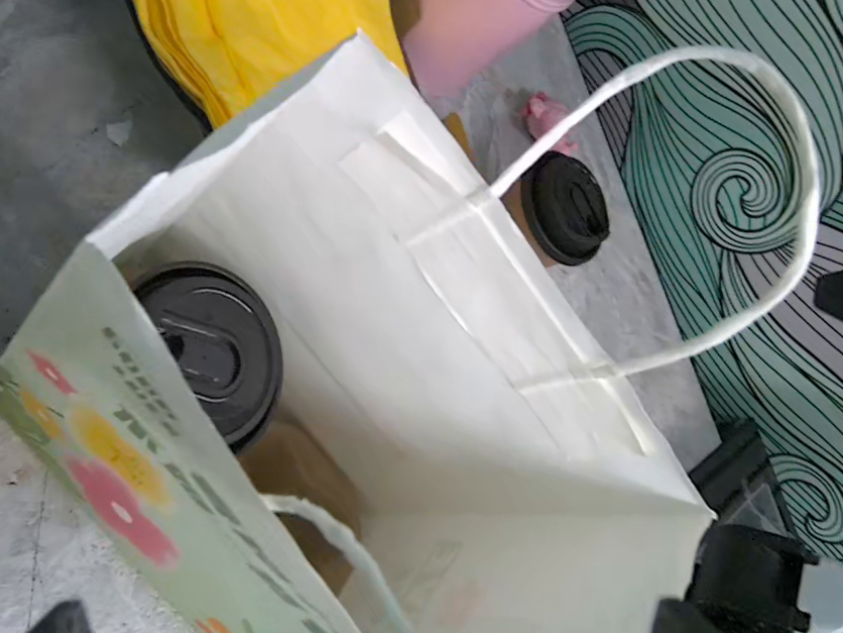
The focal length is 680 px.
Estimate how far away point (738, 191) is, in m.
0.767
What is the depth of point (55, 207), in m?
0.410
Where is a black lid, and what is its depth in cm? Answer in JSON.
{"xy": [208, 312], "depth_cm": 30.6}
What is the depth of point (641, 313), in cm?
73.0
